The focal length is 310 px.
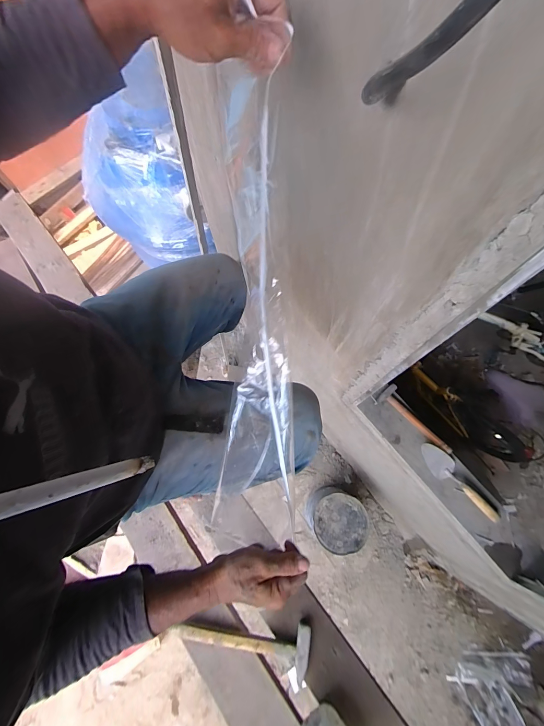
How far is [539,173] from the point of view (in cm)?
26.2

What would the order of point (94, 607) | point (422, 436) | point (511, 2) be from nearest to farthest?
point (511, 2) → point (94, 607) → point (422, 436)

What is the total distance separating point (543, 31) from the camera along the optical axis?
8.26 inches

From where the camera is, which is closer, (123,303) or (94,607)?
(94,607)

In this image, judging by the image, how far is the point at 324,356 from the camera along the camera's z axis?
102.3cm

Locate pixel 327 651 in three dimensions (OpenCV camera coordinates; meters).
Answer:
(0.117, 0.605, 0.644)

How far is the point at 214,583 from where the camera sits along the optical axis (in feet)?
1.204

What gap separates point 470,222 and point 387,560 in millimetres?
1909

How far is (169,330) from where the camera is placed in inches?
21.55

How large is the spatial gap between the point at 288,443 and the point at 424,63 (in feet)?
1.285

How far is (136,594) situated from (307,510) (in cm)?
154.5

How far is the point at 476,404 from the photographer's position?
1492 millimetres

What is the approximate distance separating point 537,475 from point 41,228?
2729mm

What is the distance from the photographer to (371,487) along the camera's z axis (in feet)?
5.600

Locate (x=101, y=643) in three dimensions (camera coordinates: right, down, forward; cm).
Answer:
(-19.0, 31.1, 34.1)

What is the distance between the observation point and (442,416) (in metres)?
1.682

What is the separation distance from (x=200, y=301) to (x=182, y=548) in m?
0.555

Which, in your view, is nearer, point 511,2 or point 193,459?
point 511,2

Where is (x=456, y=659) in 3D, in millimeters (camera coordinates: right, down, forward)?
(941, 1513, 1563)

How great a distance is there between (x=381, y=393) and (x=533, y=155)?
883 mm

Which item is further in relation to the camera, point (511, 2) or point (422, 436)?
point (422, 436)

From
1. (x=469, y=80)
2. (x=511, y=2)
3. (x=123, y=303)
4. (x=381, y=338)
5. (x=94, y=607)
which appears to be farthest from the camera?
(x=381, y=338)

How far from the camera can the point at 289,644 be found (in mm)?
637
